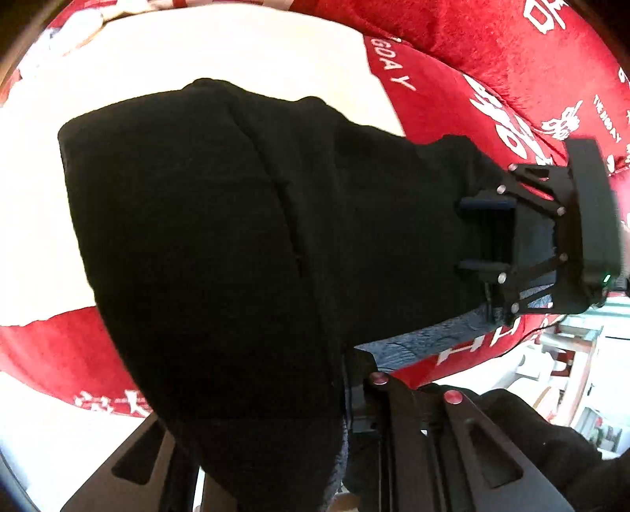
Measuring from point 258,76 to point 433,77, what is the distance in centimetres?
30.5

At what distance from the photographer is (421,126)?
10.12 inches

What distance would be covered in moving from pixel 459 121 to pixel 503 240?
0.783 ft

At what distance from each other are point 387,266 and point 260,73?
0.782 feet

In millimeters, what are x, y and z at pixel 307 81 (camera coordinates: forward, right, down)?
(214, -10, -207)

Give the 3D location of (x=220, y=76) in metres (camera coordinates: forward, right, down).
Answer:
(0.180, -0.099, -0.199)

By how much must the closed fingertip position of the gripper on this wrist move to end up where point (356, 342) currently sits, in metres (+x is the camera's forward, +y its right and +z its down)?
(0.001, 0.023, 0.007)

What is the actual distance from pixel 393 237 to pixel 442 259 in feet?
0.154

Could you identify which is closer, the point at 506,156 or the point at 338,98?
the point at 338,98

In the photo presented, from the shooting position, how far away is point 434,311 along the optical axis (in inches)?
6.18

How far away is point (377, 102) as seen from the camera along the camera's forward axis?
241 millimetres

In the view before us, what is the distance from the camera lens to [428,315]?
0.510ft

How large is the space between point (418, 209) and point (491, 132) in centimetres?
36.4

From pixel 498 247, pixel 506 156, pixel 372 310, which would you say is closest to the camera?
pixel 372 310

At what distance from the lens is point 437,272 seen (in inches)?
6.26

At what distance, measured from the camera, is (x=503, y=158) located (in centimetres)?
31.4

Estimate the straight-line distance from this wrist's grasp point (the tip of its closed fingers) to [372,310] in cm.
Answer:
3.5

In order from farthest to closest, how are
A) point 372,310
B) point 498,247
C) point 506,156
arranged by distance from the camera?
1. point 506,156
2. point 498,247
3. point 372,310

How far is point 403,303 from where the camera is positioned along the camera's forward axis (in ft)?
0.486

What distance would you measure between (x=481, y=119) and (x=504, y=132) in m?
0.090

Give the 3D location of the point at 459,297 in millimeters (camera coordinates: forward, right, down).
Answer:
(167, 112, 24)

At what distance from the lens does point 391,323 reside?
14.4cm

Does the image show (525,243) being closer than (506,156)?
Yes

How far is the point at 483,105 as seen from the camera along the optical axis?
1.060 ft

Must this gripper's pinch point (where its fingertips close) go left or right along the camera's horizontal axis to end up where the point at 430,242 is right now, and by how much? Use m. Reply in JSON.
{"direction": "right", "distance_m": 0.081}
